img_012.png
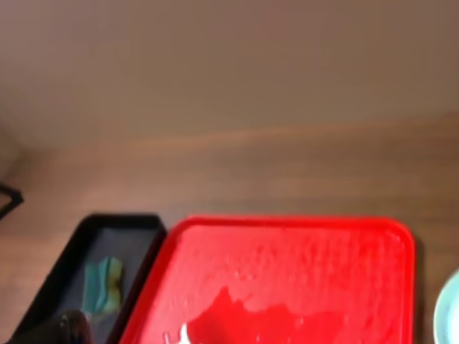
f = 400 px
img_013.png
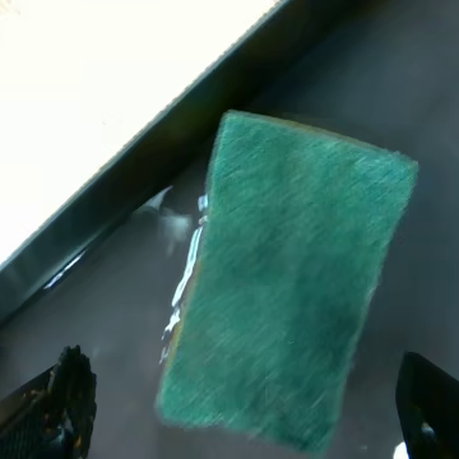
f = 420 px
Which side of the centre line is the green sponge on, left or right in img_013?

right

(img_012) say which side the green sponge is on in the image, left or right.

left

